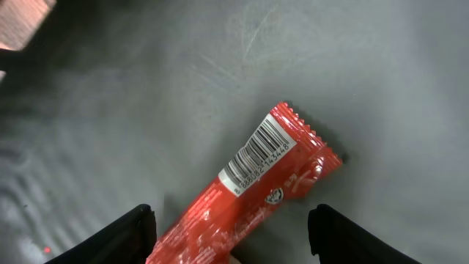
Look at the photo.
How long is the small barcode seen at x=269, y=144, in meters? 0.033 meters.
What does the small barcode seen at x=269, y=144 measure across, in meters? 0.013 meters.
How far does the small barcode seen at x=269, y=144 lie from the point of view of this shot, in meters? 0.092 meters.
